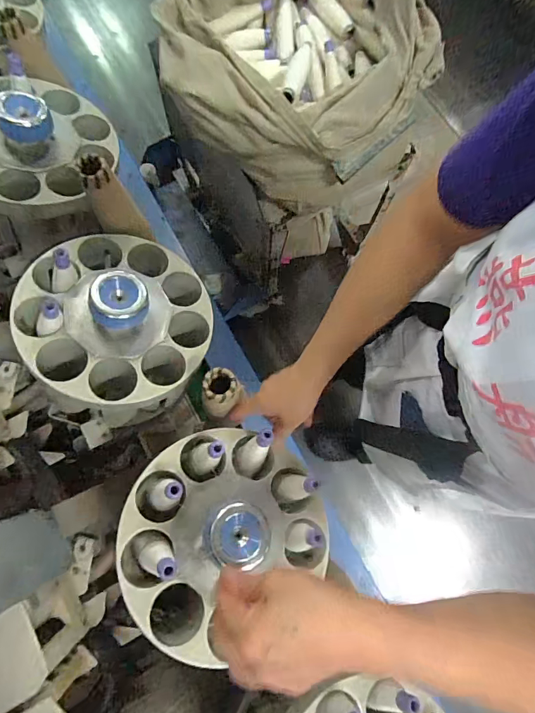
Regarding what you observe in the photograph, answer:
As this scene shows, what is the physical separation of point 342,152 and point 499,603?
0.715 metres

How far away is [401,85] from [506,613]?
833mm

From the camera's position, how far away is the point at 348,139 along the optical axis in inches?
28.98

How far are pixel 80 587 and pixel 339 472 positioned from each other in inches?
32.77

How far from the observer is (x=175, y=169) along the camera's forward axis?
1341 mm

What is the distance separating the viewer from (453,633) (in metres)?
0.277

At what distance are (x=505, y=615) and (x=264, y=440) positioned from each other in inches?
11.15

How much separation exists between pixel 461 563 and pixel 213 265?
1.115 meters

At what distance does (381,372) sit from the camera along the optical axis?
55.2cm

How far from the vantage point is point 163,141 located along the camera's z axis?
1.253 meters

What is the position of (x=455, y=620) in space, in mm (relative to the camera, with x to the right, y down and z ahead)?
(131, 184, 286)

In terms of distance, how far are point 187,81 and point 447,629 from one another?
2.660 feet

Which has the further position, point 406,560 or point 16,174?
point 406,560

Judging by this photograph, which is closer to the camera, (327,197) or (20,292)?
(20,292)

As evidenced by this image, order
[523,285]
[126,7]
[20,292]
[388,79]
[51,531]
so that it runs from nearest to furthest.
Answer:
[523,285] < [20,292] < [51,531] < [388,79] < [126,7]

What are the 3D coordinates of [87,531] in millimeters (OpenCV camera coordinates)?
(-279, 268, 623)

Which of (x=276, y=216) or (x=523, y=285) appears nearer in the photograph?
(x=523, y=285)

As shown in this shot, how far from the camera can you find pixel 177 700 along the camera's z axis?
0.588 meters

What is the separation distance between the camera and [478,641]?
0.274 meters

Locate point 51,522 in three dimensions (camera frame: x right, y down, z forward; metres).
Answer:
(-0.311, 0.237, 0.579)

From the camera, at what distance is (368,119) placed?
742 mm

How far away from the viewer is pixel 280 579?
311 millimetres

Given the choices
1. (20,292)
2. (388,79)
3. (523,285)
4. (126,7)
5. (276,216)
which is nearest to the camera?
(523,285)
